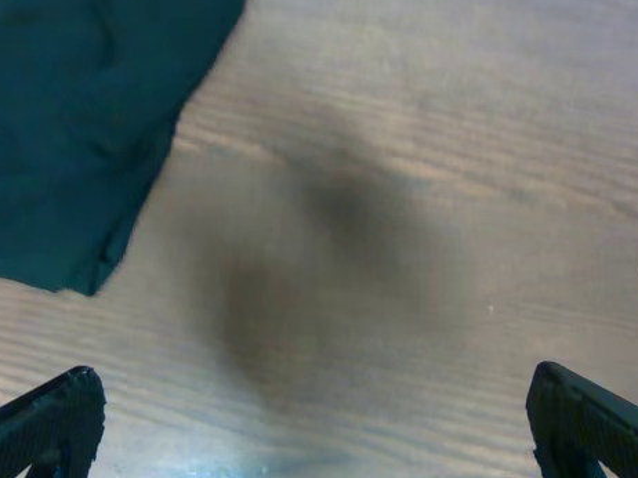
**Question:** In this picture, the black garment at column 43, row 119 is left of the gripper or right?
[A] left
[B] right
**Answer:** A

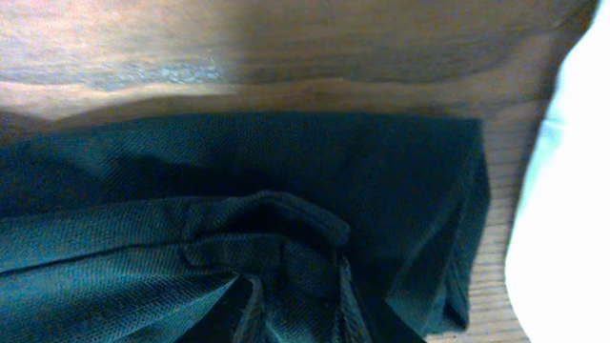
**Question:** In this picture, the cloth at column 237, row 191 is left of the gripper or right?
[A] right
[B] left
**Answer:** B

